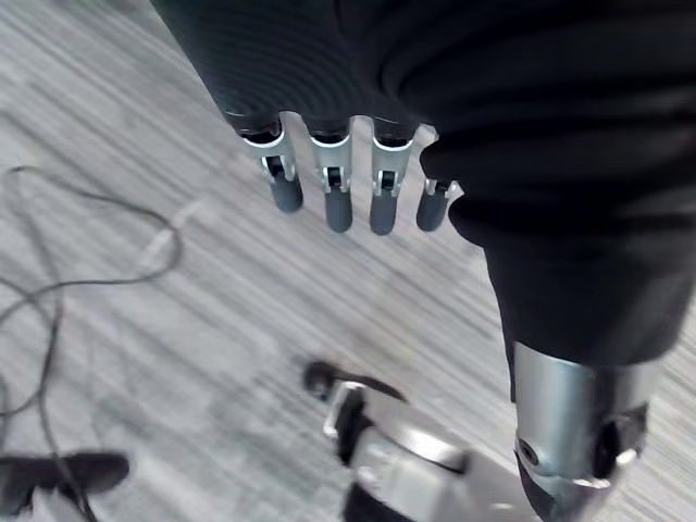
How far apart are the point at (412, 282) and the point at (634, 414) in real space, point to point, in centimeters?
Roughly 51.8 cm
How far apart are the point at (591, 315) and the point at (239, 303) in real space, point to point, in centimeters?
Roughly 61.8 cm
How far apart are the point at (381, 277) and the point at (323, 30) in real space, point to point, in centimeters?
Roughly 54.4 cm
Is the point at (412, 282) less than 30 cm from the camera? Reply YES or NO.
NO
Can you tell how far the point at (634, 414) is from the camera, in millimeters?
Roughly 83 mm
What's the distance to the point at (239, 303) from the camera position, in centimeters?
Roughly 61.7 cm
